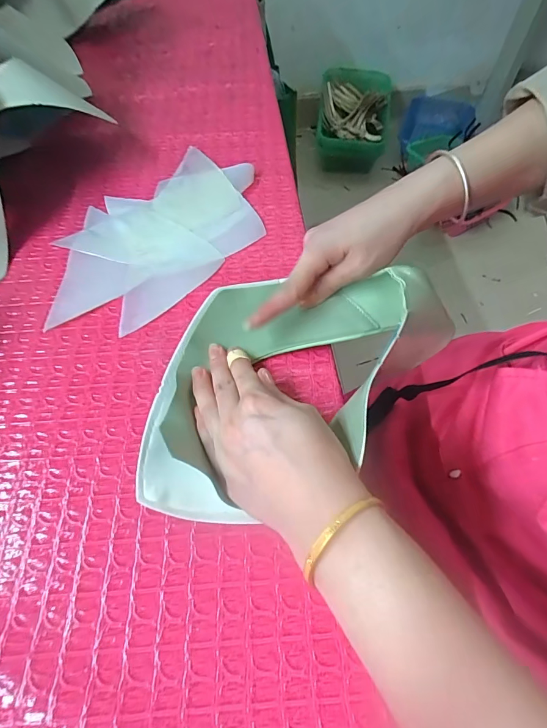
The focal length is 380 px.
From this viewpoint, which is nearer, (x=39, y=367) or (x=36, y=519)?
(x=36, y=519)

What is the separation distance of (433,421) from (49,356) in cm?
36.0

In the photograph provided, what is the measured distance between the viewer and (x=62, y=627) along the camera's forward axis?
209 mm

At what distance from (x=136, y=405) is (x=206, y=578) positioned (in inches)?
4.83

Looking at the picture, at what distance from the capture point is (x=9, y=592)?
0.217 meters

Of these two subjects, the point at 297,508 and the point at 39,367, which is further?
the point at 39,367

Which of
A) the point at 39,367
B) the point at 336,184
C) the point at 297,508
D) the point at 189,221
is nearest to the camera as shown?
the point at 297,508

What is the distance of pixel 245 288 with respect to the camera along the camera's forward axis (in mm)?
296

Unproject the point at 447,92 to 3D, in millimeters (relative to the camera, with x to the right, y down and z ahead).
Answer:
(822, -1284, 1819)

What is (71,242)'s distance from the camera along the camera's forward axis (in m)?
0.349

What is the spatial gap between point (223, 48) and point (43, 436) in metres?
0.565

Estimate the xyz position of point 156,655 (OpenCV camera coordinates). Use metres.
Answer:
(-0.062, 0.154, 0.203)

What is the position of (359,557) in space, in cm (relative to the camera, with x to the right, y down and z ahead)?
(3.8, 8.6, 17.0)

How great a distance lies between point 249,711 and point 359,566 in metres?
0.100

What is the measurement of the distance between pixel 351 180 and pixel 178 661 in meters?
1.776

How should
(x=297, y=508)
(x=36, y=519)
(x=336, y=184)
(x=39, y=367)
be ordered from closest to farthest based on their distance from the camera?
(x=297, y=508), (x=36, y=519), (x=39, y=367), (x=336, y=184)

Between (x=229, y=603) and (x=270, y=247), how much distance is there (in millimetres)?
275

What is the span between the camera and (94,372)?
0.941ft

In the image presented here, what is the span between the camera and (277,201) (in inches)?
14.96

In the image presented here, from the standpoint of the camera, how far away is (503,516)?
32.5cm

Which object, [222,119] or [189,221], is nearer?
[189,221]

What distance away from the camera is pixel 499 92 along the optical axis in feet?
4.967

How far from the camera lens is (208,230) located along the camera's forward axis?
357mm
